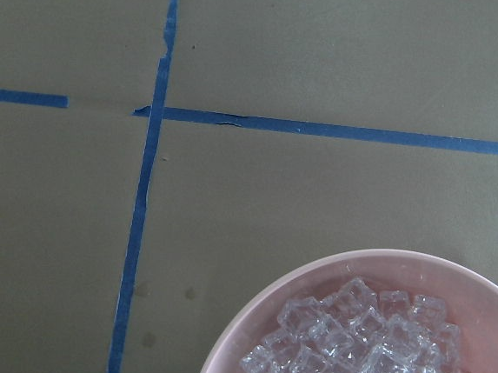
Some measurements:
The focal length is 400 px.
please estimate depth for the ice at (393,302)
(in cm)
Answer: Roughly 26.6 cm
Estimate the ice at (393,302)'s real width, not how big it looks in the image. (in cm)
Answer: Roughly 1.9 cm
